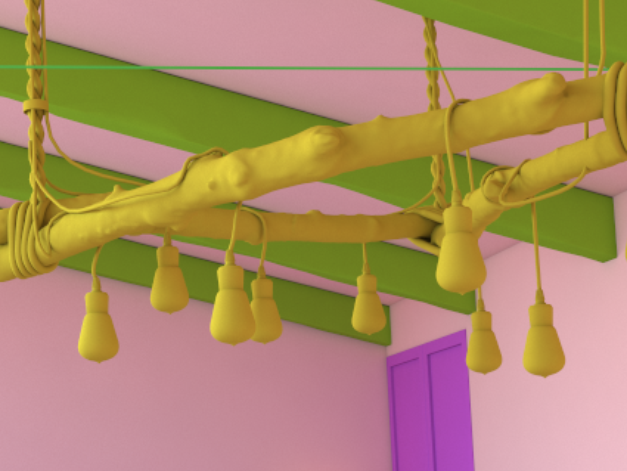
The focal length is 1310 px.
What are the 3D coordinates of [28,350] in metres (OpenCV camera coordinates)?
(-1.95, 0.79, 8.92)

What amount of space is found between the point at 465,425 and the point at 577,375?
5.51ft

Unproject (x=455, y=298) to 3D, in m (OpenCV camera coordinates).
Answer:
(0.83, 0.38, 7.72)

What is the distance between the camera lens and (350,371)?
9414 mm

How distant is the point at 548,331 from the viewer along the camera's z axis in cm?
314

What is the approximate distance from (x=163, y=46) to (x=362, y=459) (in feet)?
15.4

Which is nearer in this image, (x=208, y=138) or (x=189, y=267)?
(x=208, y=138)

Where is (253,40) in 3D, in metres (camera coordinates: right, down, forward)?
(-0.23, -0.74, 5.12)

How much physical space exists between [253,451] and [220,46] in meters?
4.50

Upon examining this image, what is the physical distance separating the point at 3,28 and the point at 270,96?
1.15m

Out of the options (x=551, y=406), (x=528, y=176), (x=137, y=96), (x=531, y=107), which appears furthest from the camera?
(x=551, y=406)

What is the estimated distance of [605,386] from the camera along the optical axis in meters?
6.08

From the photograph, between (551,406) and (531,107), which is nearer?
(531,107)

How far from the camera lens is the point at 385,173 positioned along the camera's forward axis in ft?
19.0

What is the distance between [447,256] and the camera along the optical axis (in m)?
2.63

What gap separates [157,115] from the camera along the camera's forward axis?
562 cm

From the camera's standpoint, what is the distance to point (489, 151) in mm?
5786

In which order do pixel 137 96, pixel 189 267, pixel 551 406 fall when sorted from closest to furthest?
pixel 137 96 → pixel 551 406 → pixel 189 267

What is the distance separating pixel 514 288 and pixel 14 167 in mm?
2831

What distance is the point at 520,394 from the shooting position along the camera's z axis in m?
7.08

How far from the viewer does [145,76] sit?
18.5ft

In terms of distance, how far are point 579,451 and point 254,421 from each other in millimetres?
3326
